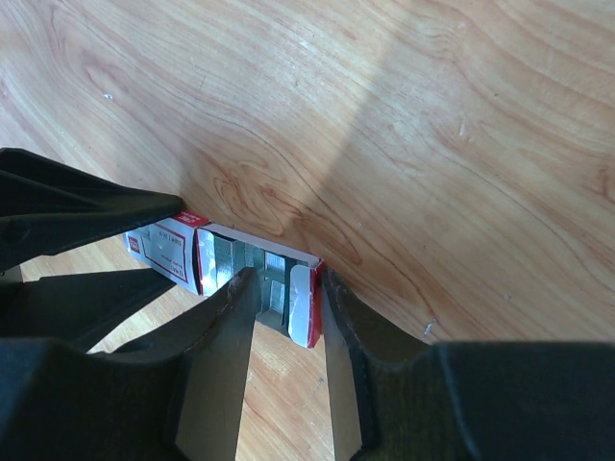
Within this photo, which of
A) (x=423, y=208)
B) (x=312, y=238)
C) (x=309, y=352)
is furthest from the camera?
(x=309, y=352)

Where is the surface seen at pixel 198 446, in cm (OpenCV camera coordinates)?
(-2.1, 4.4, 7.4)

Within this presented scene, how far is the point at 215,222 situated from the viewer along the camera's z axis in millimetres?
188

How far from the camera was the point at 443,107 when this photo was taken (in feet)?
0.35

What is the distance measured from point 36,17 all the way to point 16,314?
0.650 ft

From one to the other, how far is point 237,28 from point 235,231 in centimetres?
8.6

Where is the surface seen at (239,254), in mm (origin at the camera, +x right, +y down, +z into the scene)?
(-29, 12, 168)

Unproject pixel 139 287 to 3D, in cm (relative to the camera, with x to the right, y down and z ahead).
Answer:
(-8.7, 3.2, 19.7)

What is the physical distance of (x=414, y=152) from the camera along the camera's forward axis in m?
0.12

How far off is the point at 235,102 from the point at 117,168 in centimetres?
12.0

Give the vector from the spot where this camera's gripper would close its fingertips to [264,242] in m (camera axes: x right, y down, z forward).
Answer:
(-0.011, -0.013, 0.016)

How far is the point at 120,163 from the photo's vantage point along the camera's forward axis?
0.757 feet

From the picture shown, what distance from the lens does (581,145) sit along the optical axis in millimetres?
90

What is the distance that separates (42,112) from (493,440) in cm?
34.8

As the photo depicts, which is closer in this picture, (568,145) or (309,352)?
(568,145)

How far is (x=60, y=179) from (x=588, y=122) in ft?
0.67

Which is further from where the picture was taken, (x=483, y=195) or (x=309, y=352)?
(x=309, y=352)

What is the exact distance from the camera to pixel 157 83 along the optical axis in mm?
186

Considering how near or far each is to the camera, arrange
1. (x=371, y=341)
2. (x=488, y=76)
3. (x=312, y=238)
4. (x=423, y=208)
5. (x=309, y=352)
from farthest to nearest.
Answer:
(x=309, y=352) > (x=312, y=238) > (x=423, y=208) > (x=488, y=76) > (x=371, y=341)

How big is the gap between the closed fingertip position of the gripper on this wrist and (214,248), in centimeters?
4.6

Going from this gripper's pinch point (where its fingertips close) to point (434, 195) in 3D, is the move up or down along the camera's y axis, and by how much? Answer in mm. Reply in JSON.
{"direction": "up", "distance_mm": 30}

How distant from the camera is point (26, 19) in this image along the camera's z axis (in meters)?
0.26

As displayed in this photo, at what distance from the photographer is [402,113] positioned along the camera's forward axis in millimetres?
115

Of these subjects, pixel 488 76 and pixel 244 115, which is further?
pixel 244 115

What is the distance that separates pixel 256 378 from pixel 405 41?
0.18 meters

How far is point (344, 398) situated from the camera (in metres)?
0.08

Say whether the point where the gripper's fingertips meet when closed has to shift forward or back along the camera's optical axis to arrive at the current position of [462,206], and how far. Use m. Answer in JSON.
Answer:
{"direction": "back", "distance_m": 0.037}
